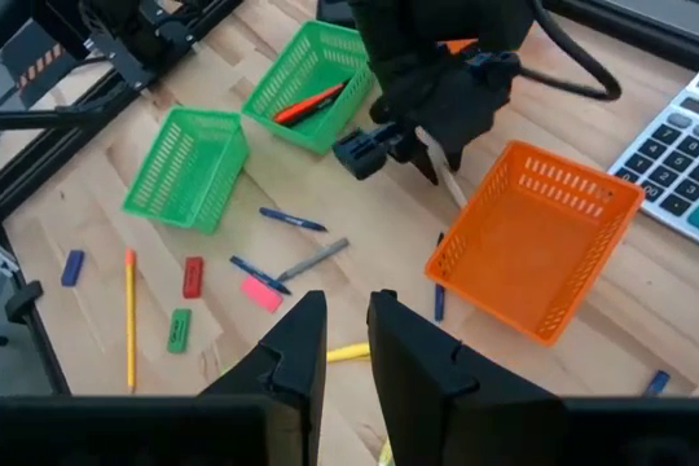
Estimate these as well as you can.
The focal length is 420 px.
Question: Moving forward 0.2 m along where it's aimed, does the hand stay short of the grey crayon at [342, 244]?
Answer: Yep.

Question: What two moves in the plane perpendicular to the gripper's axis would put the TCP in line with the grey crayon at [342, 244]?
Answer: Right 0.022 m, then down 0.112 m.

